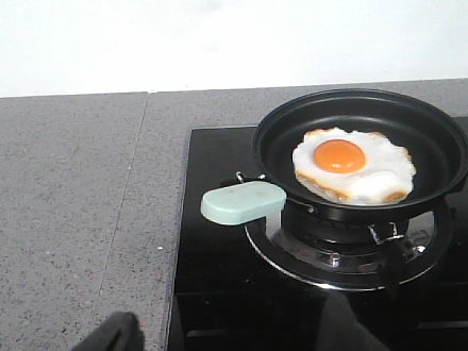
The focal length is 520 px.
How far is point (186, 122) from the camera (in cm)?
60.5
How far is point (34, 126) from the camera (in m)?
0.612
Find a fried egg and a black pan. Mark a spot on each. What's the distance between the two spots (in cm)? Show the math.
Fried egg: at (352, 169), depth: about 39.7 cm
Black pan: at (440, 149), depth: about 41.0 cm
Offset in the image plane: about 7.4 cm
Depth offset = 41.0 - 39.7 = 1.3 cm
Straight-line distance = sqrt(offset in the image plane^2 + depth offset^2) = sqrt(7.4^2 + 1.3^2) = 7.5 cm
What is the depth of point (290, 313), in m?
0.388
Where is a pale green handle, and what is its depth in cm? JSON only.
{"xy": [236, 204], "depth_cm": 31.1}
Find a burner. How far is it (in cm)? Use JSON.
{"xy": [324, 263], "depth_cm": 40.8}
